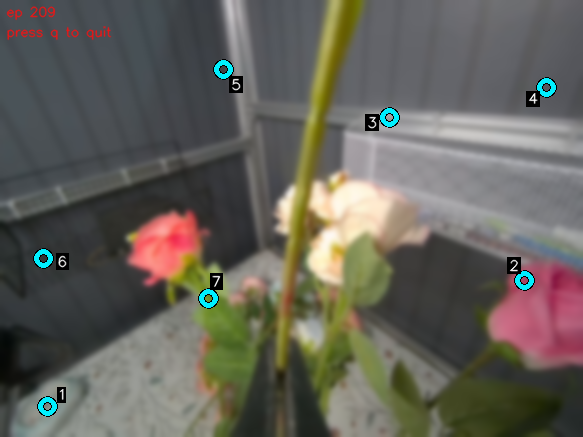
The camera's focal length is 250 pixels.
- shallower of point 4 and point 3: point 4
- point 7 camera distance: 241 millimetres
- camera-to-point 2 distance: 147 millimetres
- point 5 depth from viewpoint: 657 millimetres
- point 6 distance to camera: 504 millimetres
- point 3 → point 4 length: 183 millimetres
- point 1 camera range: 486 millimetres
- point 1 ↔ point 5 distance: 821 millimetres
